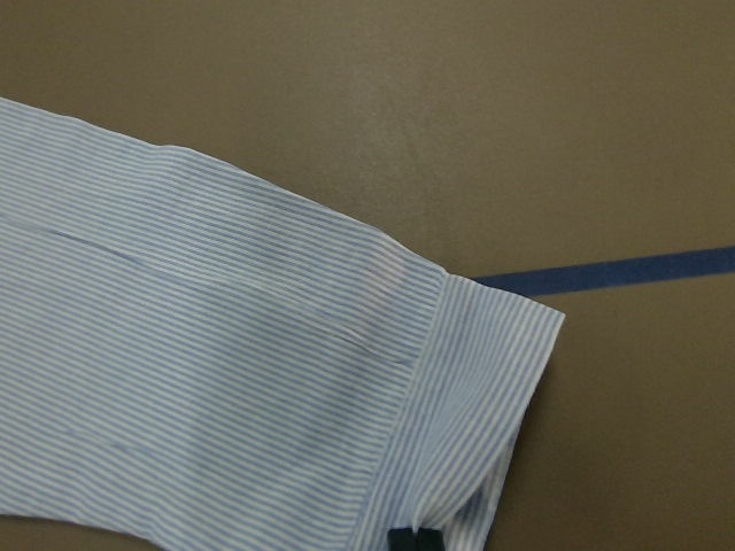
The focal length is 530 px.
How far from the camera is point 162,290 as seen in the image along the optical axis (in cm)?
20.8

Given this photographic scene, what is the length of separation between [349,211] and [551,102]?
0.097m

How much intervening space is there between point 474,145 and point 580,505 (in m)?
0.140

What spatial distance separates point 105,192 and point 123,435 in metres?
0.101

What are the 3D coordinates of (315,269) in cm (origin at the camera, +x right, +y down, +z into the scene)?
(-2.1, -0.2, 20.7)

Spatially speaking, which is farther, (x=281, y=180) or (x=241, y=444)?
(x=281, y=180)

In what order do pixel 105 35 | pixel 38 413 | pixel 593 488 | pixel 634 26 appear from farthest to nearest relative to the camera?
pixel 105 35
pixel 634 26
pixel 38 413
pixel 593 488

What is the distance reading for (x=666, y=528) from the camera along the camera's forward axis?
0.171 m

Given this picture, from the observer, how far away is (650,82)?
22.3 centimetres

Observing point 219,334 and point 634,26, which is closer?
point 219,334

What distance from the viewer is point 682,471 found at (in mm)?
176

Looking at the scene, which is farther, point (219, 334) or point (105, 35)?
point (105, 35)

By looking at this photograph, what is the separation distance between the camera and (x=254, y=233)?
0.701ft

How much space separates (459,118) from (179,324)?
14.1 centimetres

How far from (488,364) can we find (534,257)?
0.153 ft

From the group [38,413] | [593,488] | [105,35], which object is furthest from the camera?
[105,35]

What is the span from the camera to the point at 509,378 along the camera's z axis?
182 millimetres

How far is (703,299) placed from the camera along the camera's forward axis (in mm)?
193

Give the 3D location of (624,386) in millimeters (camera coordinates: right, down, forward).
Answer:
(89, 39, 186)

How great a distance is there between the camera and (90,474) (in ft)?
0.618

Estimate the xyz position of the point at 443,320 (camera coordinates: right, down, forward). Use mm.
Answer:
(28, 17, 195)

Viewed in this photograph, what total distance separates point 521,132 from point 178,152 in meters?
0.145

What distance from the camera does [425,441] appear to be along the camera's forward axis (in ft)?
0.591
